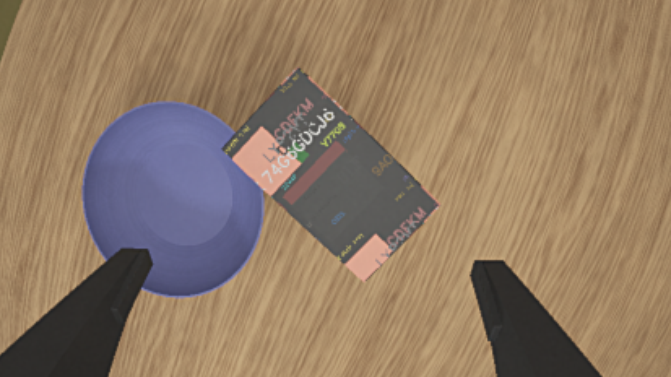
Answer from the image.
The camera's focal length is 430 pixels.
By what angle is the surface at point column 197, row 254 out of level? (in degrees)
37°
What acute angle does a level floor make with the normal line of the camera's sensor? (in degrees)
83°
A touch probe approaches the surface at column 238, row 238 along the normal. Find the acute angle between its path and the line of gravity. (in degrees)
45°
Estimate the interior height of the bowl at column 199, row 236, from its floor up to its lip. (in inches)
1.6 in
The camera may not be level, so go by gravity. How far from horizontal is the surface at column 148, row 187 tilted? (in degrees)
0°
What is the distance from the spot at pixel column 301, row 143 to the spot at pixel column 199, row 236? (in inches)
7.7 in
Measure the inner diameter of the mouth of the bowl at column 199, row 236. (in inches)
6.1 in
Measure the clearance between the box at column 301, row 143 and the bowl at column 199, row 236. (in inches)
0.3 in
